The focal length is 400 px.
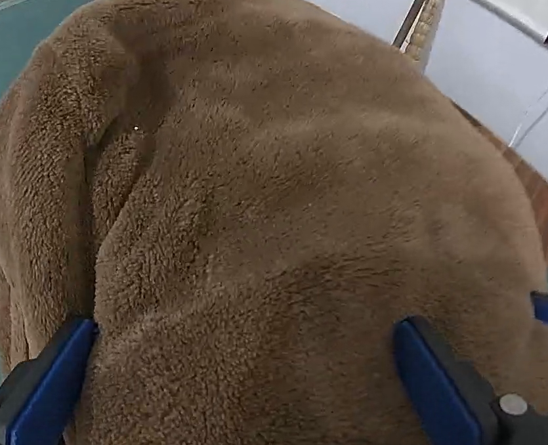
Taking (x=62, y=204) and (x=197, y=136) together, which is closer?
(x=62, y=204)

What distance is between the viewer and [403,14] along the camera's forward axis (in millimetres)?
1063

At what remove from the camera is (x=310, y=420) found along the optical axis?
0.269ft

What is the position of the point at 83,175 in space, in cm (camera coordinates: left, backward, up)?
(5.5, -10.7, 1.3)

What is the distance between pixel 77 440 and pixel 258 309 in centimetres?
5.4

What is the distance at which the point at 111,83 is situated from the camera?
0.12m

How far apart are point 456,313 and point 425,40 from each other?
1111 millimetres

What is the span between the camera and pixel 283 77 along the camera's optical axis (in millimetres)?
153

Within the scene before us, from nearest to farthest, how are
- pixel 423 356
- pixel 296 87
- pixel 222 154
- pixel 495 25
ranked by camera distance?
pixel 423 356
pixel 222 154
pixel 296 87
pixel 495 25

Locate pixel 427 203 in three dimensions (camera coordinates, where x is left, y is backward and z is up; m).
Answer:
(-0.049, -0.122, 0.006)

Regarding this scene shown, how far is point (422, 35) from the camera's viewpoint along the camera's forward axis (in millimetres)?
982

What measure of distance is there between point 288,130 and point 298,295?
6.1 cm

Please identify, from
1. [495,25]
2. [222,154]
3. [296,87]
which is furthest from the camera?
[495,25]

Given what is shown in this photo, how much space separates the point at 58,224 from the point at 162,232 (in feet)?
0.10

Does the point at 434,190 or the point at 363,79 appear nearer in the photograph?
the point at 434,190

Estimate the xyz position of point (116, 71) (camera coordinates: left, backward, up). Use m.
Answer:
(0.053, -0.123, 0.052)

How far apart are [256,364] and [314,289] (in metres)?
0.02

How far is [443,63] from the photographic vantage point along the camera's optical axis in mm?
1058

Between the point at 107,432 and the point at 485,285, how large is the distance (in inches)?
4.37

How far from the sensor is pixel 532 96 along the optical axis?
899 millimetres

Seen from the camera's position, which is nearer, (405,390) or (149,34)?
(405,390)

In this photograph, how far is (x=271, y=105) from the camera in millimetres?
142

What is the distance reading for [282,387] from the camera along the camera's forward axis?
85 mm
